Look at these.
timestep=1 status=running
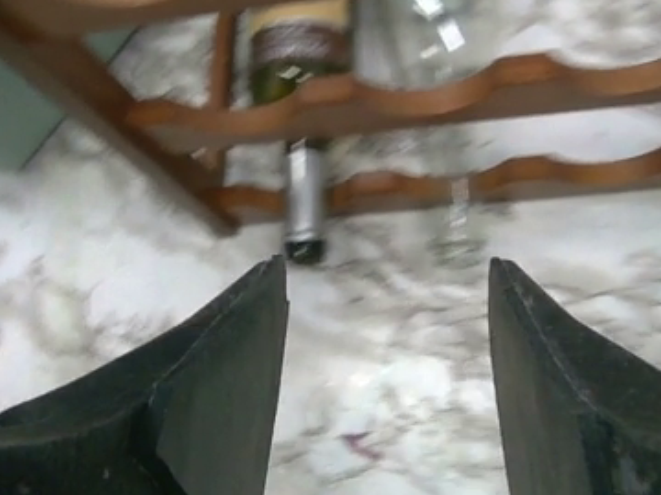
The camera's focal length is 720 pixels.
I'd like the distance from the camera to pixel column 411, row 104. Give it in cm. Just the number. 35
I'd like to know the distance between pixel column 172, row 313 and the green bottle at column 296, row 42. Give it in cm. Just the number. 20
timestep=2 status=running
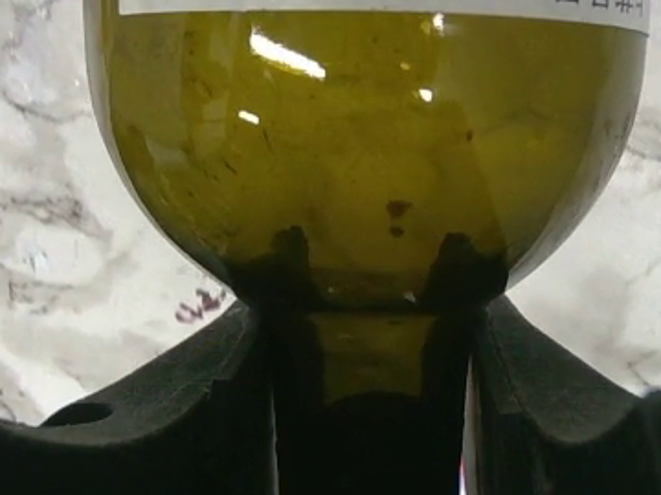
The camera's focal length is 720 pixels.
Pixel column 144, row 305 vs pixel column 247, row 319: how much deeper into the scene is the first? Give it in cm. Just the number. 17
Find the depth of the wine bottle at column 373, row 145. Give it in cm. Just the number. 9
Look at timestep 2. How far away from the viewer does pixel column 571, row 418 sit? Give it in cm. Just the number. 7
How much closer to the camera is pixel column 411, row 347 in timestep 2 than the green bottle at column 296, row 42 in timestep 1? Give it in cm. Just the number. 34
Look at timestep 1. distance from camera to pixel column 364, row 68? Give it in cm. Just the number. 48
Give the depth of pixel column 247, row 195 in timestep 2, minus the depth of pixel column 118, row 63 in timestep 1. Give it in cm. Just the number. -49
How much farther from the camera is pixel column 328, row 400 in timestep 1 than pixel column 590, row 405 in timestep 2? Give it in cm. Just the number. 38
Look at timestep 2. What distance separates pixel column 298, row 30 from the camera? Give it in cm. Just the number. 8
